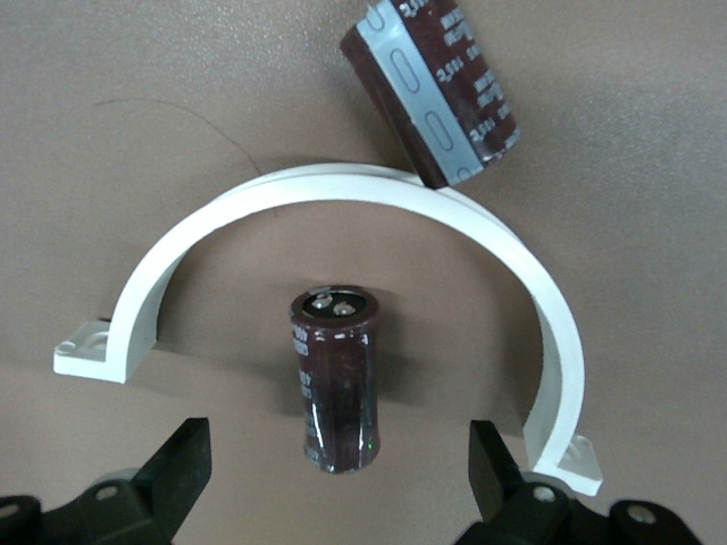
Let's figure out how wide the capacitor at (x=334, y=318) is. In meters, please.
Just about 0.025 meters.
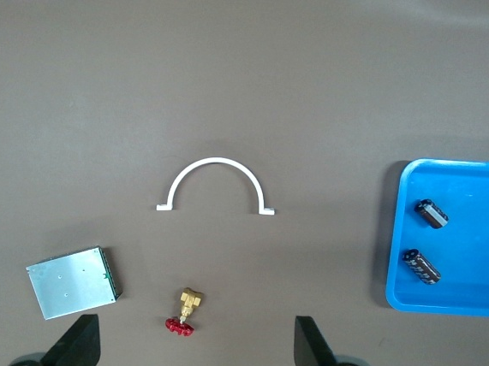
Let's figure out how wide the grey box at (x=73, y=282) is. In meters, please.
Just about 0.133 meters.
